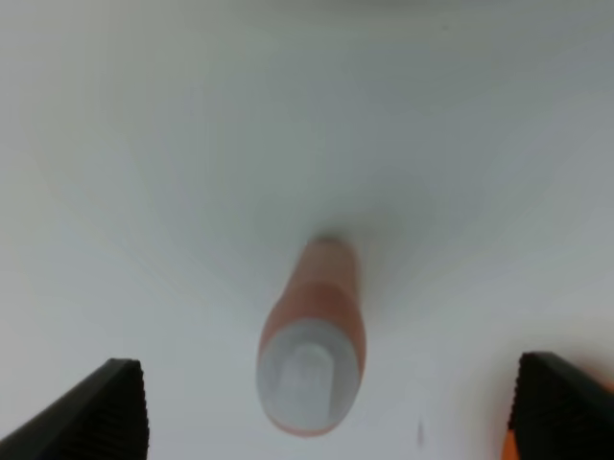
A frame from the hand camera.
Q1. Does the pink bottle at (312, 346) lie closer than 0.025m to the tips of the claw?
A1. No

